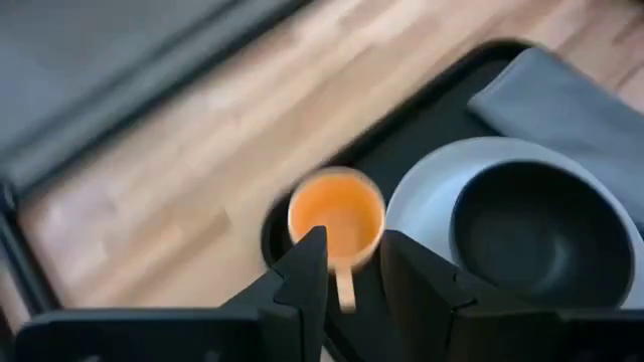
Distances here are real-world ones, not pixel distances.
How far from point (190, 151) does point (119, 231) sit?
5.21 inches

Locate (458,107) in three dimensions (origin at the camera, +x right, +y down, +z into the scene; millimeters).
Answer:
(178, -103, 434)

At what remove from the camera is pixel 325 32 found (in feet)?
1.623

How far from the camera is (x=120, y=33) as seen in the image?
527 millimetres

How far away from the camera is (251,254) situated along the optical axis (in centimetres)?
38.0

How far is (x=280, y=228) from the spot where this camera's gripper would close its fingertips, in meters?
0.281

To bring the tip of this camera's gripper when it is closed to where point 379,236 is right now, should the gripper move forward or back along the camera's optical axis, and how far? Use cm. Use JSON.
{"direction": "forward", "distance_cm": 17.7}

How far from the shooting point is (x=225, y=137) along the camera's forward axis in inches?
17.32

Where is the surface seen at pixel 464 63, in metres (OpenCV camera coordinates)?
(0.193, -0.166, 0.448)

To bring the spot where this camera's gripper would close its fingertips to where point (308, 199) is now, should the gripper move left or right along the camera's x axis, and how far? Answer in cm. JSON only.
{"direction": "left", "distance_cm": 2.6}

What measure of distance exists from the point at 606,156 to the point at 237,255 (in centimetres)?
45.4

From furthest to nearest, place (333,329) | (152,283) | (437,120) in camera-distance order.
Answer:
(437,120), (152,283), (333,329)

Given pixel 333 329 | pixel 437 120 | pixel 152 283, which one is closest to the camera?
pixel 333 329

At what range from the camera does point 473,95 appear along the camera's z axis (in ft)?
1.438

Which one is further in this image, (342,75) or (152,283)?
(342,75)

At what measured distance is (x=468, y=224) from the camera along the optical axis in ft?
1.139

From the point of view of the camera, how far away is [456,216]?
299 millimetres

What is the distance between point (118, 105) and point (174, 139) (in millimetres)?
112

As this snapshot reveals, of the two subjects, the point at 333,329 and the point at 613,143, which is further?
the point at 613,143

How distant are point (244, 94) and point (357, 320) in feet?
1.094

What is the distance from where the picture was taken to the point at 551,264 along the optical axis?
0.341 m

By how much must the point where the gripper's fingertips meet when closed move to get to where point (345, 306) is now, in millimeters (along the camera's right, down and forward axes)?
(8, 87, 172)

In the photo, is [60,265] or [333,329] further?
[60,265]

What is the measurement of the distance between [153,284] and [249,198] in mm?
147

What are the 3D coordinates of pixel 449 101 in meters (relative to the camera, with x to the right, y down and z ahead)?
(0.168, -0.112, 0.439)

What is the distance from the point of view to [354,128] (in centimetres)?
43.2

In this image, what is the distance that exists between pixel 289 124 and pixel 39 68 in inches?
16.66
